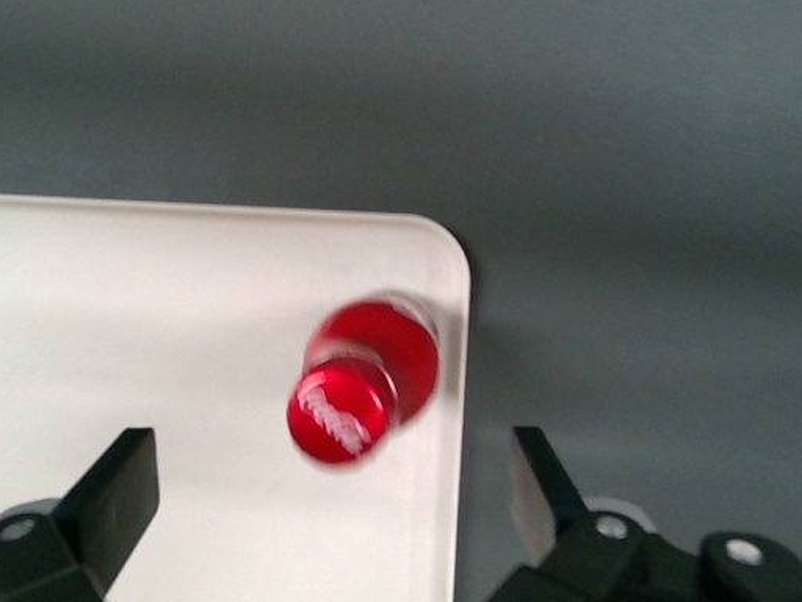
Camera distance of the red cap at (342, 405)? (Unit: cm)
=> Looks like 18.1 cm.
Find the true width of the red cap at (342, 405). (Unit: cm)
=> Somewhere near 3.4 cm.
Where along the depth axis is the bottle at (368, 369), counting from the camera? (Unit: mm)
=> It's roughly 189 mm from the lens.
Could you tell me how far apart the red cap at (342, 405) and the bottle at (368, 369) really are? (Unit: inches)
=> About 0.6 in apart.
